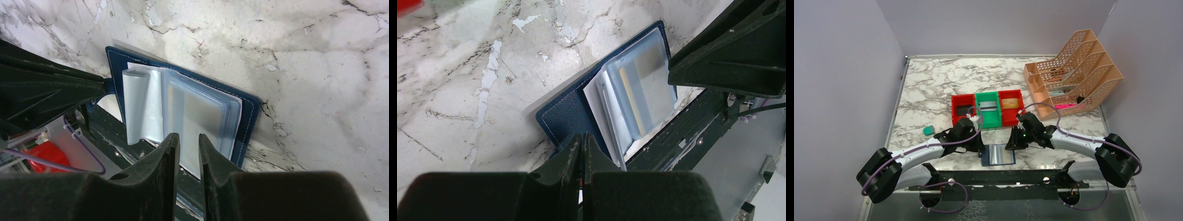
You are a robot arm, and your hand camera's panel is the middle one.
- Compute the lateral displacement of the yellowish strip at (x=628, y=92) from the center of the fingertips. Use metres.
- right by 0.041 metres
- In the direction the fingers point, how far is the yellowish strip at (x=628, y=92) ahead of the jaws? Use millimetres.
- 57 millimetres
